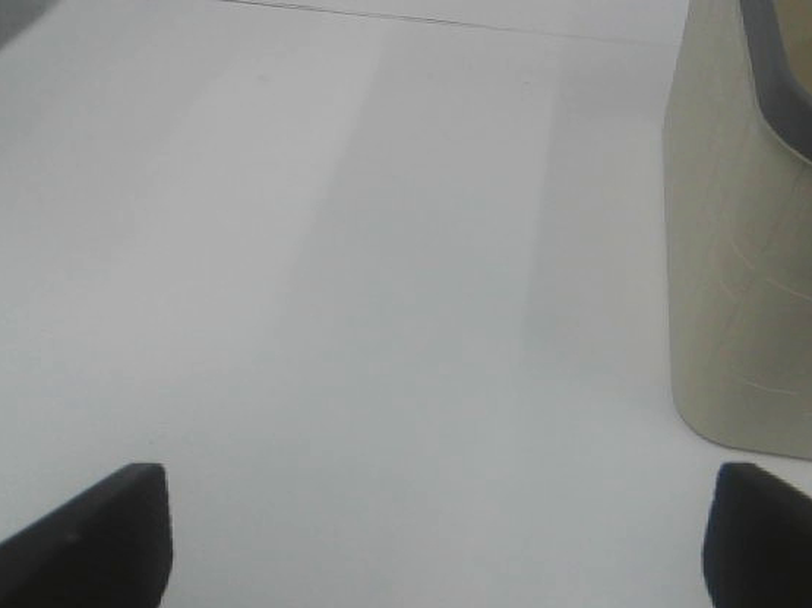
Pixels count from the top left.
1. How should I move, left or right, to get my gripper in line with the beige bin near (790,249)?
Hmm, right.
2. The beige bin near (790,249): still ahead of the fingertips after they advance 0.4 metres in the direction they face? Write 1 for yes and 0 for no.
0
